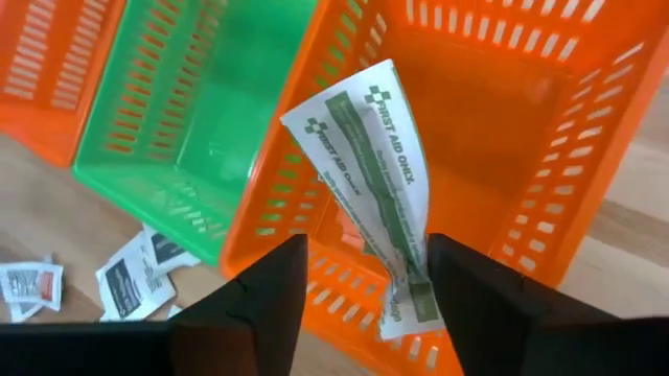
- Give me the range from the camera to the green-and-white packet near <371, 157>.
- About 95 mm
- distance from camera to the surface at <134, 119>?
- About 193 mm
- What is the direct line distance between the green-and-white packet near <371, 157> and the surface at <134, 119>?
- About 163 mm
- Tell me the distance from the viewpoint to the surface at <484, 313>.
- About 75 mm
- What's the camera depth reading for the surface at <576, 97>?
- About 142 mm
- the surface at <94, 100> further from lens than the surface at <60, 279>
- No
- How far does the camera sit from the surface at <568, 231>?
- About 100 mm
